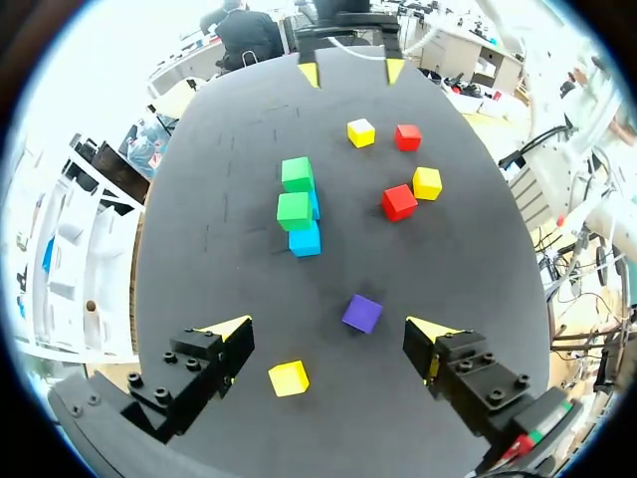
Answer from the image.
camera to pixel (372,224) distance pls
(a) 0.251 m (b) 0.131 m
a
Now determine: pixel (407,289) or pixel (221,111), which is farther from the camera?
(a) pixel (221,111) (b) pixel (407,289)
a
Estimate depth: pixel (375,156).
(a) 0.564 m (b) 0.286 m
b
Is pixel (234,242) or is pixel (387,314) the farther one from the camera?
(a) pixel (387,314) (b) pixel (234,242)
b
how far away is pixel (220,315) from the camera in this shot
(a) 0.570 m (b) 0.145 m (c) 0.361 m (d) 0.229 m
d
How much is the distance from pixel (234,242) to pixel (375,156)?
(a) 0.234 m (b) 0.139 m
a
